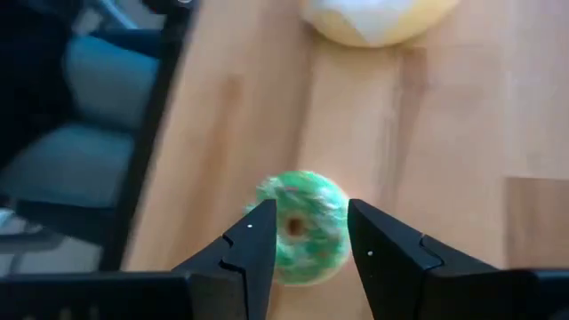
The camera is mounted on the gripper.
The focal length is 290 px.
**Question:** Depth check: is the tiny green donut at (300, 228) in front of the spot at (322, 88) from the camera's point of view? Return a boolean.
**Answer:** true

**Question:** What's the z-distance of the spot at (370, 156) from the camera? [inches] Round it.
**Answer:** 5

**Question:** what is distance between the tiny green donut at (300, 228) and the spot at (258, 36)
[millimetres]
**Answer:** 124

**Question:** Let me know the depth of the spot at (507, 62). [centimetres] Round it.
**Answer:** 13

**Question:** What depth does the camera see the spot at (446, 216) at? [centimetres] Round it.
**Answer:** 12

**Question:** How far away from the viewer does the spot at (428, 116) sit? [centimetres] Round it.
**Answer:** 13

